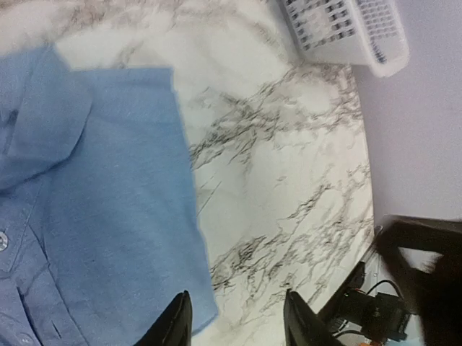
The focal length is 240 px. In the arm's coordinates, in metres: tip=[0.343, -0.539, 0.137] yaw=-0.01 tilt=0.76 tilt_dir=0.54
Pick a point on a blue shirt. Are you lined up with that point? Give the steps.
Blue shirt: pixel (102, 241)
Where the gripper would land if it went straight down: (148, 238)
Error right in the picture ~ -0.038 m
Error up in the picture ~ 0.003 m
Picture right, in the arm's axes = (cos(yaw), sin(yaw)) = (cos(-0.01), sin(-0.01)) = (1.000, -0.010)
Picture up, in the arm's axes = (-sin(yaw), cos(yaw)) = (0.010, 1.000)
Move = error right * picture right + error up * picture up = -0.038 * (1.000, -0.010) + 0.003 * (0.010, 1.000) = (-0.038, 0.003) m
New position = tip + move = (0.343, -0.539) + (-0.038, 0.003) = (0.305, -0.536) m
Length of the move = sqrt((-0.038)**2 + 0.003**2) = 0.038 m
Lined up (within 0.02 m)? 0.038 >= 0.02, so no
